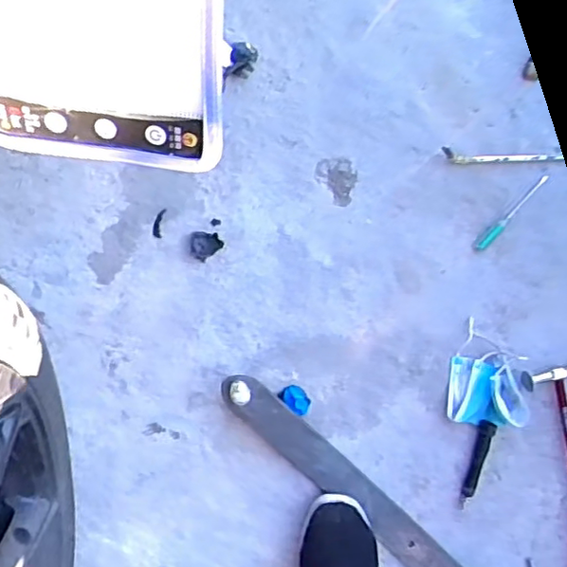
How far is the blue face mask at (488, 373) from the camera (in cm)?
76.4
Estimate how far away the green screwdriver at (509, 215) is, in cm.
78.7
